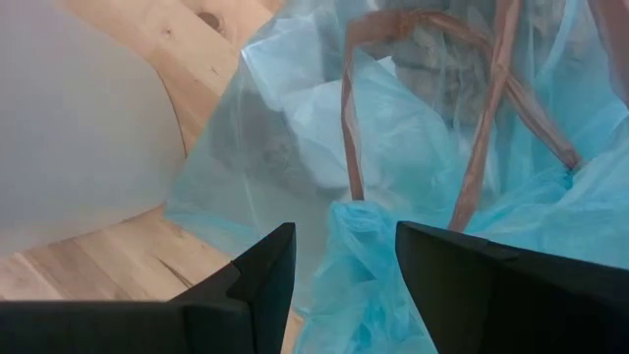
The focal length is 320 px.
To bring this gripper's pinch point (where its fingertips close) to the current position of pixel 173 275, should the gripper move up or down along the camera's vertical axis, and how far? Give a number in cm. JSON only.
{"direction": "down", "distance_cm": 7.4}

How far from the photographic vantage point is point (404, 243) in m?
0.097

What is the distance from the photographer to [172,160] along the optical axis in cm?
29.0

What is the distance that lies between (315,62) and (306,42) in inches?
0.48

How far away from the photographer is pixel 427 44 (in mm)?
197

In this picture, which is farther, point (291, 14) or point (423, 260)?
point (291, 14)

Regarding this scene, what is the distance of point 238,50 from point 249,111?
0.117m

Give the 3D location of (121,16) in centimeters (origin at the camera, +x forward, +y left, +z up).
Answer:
(30.6, 18.9, 15.8)

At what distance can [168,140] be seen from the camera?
0.287 metres

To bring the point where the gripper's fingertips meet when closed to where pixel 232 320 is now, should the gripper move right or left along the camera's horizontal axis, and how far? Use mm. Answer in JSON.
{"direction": "left", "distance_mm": 25}

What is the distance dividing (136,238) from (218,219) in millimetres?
90

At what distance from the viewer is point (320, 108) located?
0.192m

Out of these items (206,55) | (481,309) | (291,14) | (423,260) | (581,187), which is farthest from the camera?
(206,55)

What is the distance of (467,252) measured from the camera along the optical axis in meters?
0.068

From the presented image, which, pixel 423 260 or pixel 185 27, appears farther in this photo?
pixel 185 27

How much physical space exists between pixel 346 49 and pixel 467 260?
5.86 inches

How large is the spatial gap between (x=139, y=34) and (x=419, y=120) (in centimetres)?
28.1

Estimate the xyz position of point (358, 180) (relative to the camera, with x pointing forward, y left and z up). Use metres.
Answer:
(0.171, -0.023, -0.001)

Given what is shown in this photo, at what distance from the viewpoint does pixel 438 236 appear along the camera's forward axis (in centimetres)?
8.1

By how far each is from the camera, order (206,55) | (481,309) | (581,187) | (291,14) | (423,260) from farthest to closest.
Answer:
(206,55) → (291,14) → (581,187) → (423,260) → (481,309)

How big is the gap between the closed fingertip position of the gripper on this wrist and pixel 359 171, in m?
0.068

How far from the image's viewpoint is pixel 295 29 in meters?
0.183

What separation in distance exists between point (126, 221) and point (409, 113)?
0.282m

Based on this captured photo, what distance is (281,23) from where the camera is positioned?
18.2 cm

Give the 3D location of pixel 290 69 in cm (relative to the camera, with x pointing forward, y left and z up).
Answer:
(18.9, 1.5, 6.5)

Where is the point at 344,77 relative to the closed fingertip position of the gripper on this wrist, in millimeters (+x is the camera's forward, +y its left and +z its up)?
(71, -6, 76)
